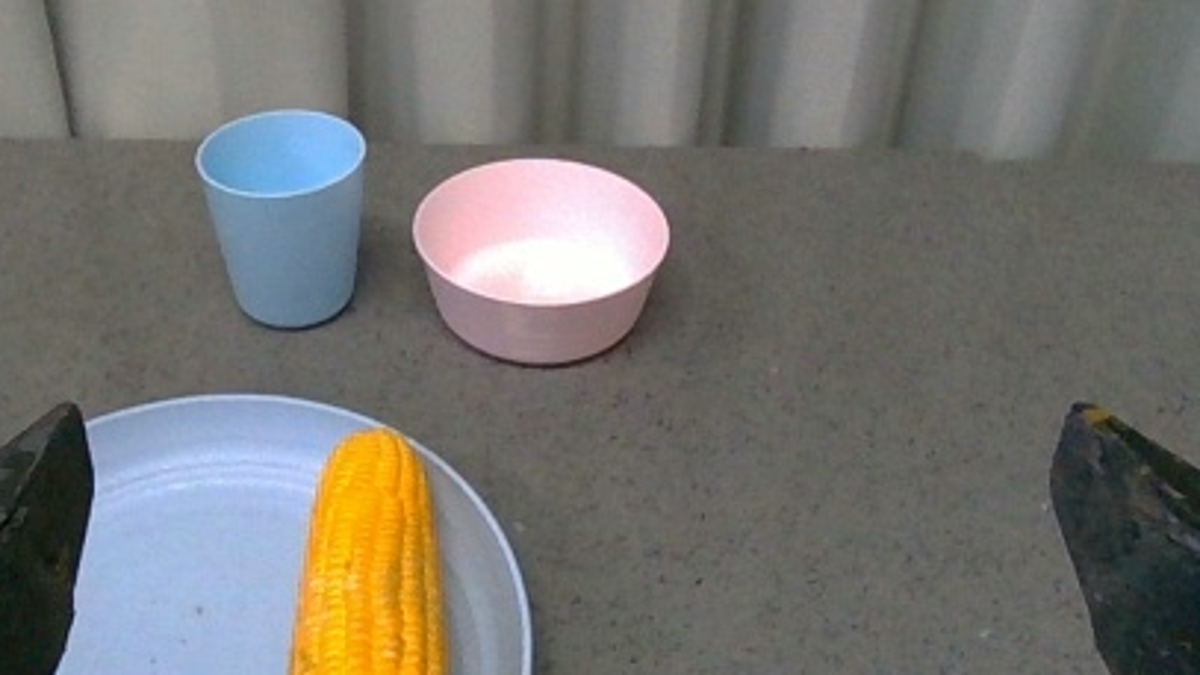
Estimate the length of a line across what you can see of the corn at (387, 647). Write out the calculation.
Actual span: about 4.6 cm
Edges: (293, 643), (447, 650)
Span in the image = sqrt((447 - 293)^2 + (650 - 643)^2) = 154 px
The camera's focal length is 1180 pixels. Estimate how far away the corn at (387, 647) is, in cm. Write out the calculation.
Depth = focal length * actual span / span in the image = 1180 * 4.6 / 154 = 35.2 cm
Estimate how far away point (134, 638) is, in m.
0.403
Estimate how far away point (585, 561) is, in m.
0.434
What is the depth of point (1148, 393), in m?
0.511
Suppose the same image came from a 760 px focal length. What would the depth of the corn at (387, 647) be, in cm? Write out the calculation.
Depth = focal length * actual span / span in the image = 760 * 4.6 / 154 = 22.7 cm
